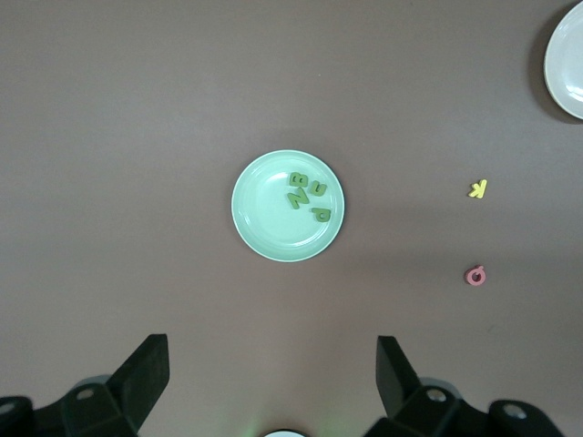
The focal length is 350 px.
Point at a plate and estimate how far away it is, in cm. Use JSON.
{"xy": [288, 198], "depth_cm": 64.1}
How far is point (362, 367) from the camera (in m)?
0.695
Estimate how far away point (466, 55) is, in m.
0.592
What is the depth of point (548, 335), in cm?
66.8
